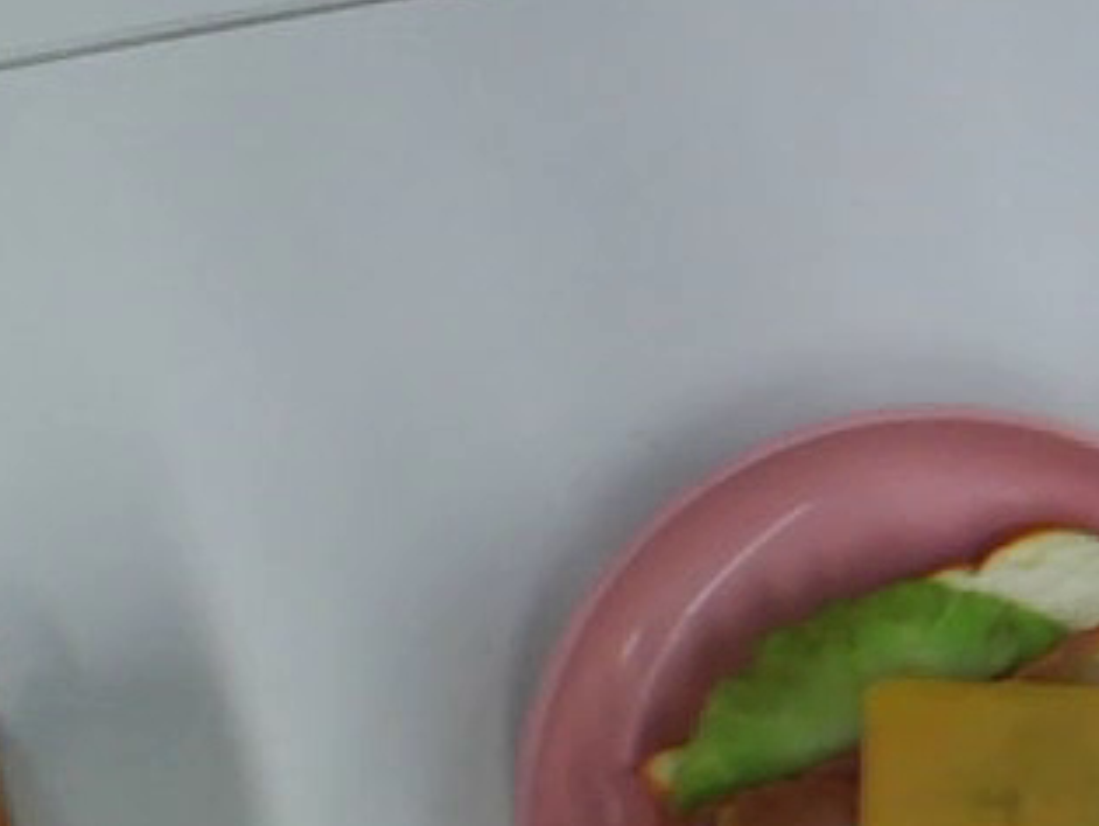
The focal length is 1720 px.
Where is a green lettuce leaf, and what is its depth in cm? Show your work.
Position in the image: (782, 715)
Edges: (672, 757), (1000, 599)
Size in pixels = sqrt((1000 - 672)**2 + (757 - 599)**2) = 364 px
Physical size ~ 8.4 cm
Distance = focal length * physical size / size in pixels = 1720 * 8.4 / 364 = 39.7 cm
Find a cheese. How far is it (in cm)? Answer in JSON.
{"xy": [1041, 813], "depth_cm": 38.2}
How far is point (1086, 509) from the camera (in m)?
0.418
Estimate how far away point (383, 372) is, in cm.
41.5
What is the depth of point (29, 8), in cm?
41.8
